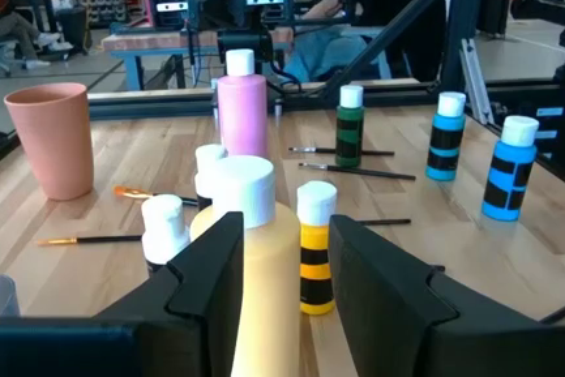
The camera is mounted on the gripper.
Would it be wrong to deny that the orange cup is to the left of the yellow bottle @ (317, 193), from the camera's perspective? yes
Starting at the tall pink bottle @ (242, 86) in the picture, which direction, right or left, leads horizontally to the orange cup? left
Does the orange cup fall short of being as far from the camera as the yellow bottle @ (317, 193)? no
